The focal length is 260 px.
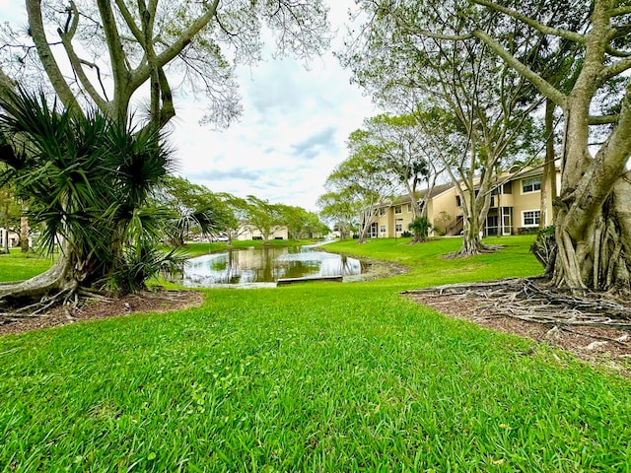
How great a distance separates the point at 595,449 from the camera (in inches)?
53.4

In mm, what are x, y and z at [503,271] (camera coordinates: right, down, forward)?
(6313, 1176, 8609)

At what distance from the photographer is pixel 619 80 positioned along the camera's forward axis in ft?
31.9

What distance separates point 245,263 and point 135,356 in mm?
16911

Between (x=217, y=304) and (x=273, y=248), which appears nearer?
(x=217, y=304)

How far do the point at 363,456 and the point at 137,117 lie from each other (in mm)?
6574

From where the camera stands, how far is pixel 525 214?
23.2 meters

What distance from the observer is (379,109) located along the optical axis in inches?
527

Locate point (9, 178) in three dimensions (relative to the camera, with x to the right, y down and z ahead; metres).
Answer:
(-4.60, -0.87, 3.85)

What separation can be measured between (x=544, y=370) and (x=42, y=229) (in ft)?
21.9

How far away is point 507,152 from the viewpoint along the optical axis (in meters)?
15.5

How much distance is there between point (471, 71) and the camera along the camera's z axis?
10.5 metres

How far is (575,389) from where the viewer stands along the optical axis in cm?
191

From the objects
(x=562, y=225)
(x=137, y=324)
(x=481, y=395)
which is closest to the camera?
(x=481, y=395)

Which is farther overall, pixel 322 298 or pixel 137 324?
pixel 322 298

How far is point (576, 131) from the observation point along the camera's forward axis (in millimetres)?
4473

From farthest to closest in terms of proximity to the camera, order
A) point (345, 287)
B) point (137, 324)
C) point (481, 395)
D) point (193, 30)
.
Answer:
point (345, 287), point (193, 30), point (137, 324), point (481, 395)

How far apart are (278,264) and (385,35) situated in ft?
44.5

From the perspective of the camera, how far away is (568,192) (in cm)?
446

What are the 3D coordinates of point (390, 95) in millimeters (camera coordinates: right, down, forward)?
(3619, -6788, 12289)

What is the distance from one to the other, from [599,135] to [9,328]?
20915 millimetres

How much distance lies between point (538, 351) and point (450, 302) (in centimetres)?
232
